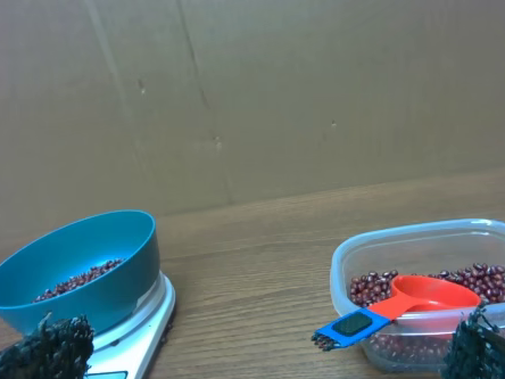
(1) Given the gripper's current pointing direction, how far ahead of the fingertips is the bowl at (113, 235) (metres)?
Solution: ~0.316 m
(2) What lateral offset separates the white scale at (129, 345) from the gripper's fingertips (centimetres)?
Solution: left by 13.8 cm
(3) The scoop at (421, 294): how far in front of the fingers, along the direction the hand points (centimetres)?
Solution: ~15.6 cm
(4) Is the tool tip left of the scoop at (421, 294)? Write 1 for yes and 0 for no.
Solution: 1
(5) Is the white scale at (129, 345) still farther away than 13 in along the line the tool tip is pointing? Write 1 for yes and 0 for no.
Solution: 0
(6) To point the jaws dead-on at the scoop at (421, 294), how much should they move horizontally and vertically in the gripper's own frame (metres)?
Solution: right by 0.112 m; down by 0.109 m
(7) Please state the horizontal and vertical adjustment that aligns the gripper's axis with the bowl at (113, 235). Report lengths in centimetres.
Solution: left by 19.6 cm; down by 14.8 cm
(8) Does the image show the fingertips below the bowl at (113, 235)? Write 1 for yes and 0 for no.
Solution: 1
